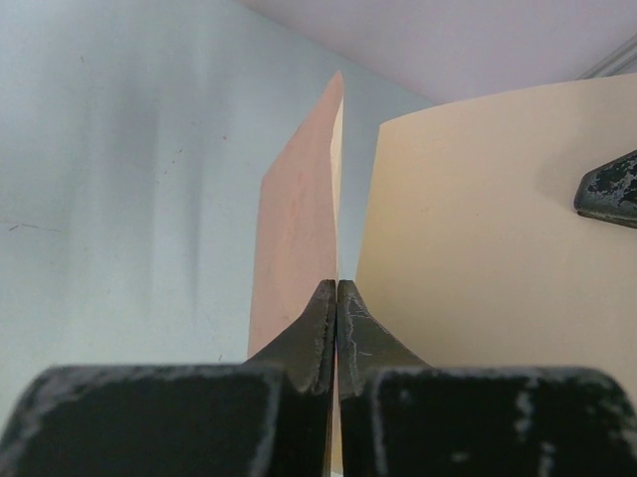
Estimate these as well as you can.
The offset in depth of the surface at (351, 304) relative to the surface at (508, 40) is -22.6 in.
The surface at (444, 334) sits 5.2 in from the camera.
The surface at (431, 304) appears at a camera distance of 5.5 in.
